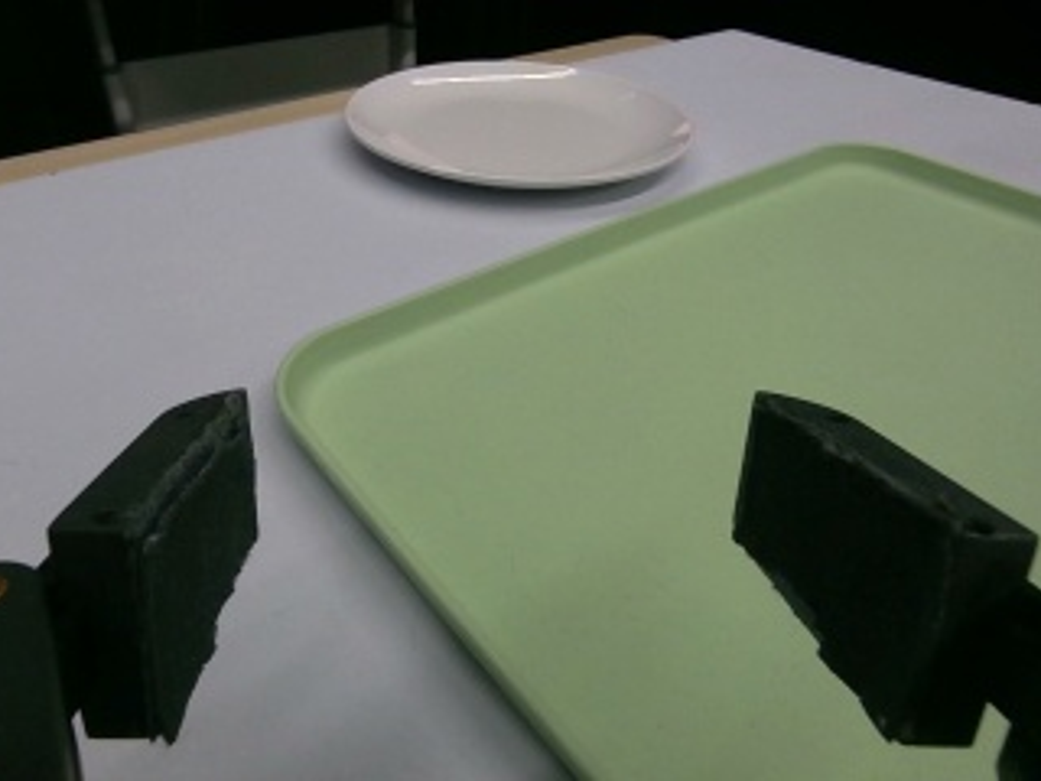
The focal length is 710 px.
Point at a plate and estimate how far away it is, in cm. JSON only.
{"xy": [518, 122], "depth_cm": 44.6}
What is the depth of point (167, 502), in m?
0.073
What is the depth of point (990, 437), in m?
0.237
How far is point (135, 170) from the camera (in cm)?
39.3
